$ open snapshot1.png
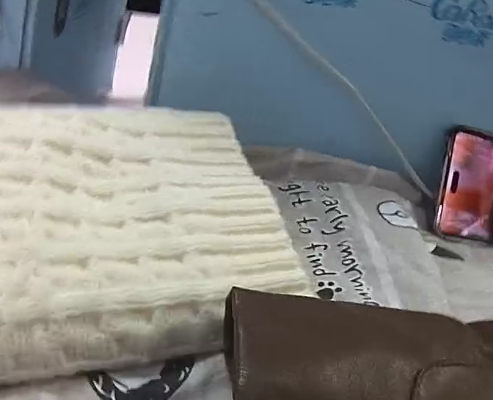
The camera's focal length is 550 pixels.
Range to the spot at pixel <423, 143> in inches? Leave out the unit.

12.2

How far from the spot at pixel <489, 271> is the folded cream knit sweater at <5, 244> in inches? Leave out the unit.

9.2

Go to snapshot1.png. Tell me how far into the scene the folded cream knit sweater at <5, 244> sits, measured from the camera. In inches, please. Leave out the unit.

6.3

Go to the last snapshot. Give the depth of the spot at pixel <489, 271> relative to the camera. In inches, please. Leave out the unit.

10.5

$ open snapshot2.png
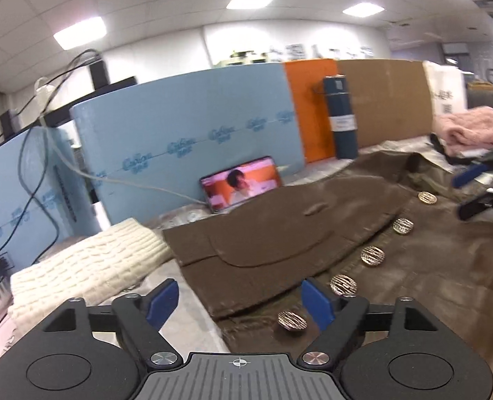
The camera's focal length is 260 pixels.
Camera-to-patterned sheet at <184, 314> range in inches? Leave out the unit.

8.2

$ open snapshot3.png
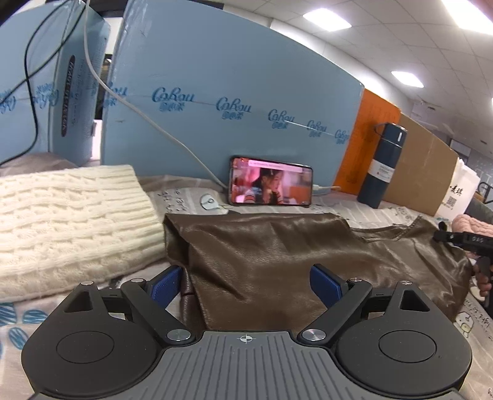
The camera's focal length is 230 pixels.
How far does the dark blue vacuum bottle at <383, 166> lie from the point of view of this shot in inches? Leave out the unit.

18.4

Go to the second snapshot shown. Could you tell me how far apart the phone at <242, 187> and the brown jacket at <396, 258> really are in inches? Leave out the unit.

12.5

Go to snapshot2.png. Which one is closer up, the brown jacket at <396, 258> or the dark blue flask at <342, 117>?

brown jacket

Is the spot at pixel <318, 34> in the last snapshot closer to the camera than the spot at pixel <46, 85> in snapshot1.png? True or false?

False

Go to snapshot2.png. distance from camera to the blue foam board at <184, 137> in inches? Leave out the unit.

17.1

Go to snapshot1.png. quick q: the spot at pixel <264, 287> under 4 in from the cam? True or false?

False

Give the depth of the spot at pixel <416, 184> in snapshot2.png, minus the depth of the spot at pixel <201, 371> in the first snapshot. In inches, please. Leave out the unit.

6.4

